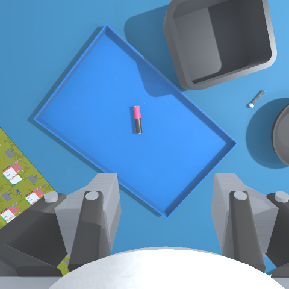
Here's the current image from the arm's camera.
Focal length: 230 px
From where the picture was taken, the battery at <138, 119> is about 37.2 cm away.
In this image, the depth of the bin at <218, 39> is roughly 35.2 cm.
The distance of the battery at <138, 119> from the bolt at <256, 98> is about 19.9 cm.
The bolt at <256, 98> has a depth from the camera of 37.0 cm.
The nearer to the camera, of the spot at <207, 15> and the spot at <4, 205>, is the spot at <207, 15>.
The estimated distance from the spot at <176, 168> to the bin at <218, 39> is 21.9 cm.
